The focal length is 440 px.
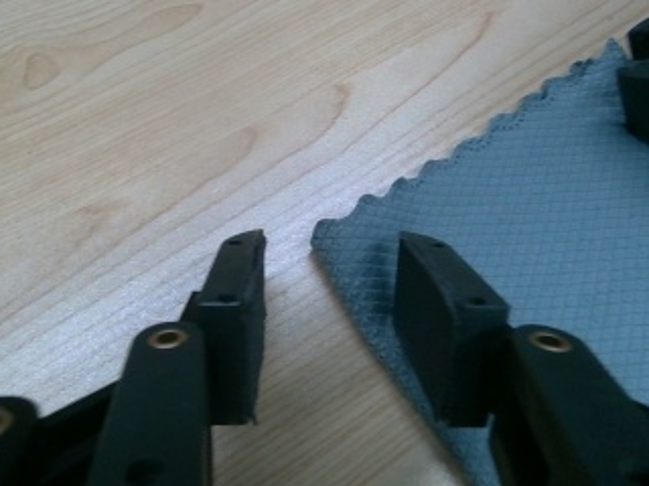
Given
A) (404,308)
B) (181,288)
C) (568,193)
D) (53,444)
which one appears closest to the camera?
(53,444)

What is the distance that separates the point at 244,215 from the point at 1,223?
6.7 centimetres

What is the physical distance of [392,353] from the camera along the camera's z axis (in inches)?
4.12

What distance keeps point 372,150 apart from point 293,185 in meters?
0.027

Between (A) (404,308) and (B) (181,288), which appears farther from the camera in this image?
(B) (181,288)

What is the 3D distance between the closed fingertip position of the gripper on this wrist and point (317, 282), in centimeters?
0.4

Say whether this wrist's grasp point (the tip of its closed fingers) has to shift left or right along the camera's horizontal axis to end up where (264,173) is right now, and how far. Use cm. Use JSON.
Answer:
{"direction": "left", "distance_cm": 1.8}

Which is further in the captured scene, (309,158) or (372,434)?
(309,158)

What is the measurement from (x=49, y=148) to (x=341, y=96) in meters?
0.090

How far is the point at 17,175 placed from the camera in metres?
0.119

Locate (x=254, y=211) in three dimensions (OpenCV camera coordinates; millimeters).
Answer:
(-20, -9, 121)

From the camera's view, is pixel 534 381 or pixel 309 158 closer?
pixel 534 381

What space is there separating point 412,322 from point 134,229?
0.252 ft

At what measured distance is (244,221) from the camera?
4.71 inches

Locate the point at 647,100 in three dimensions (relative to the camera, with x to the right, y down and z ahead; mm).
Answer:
(90, -40, 130)

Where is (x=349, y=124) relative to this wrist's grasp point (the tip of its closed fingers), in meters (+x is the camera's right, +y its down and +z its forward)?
(0.007, -0.044, 0.023)

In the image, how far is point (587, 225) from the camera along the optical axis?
5.03 inches

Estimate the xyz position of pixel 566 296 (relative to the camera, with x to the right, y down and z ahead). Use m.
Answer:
(0.056, 0.013, 0.107)

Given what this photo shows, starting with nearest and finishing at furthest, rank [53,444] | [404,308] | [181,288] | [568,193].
[53,444], [404,308], [181,288], [568,193]

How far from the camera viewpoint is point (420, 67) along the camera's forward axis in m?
0.149

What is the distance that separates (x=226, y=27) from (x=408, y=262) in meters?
0.111

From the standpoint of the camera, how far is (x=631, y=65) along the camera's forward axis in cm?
13.4

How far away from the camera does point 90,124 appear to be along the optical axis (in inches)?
5.04

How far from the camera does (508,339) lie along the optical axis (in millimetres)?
70

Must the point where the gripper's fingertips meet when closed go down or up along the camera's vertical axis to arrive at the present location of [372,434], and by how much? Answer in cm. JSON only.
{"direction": "down", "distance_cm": 3.6}

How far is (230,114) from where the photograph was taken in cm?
13.4
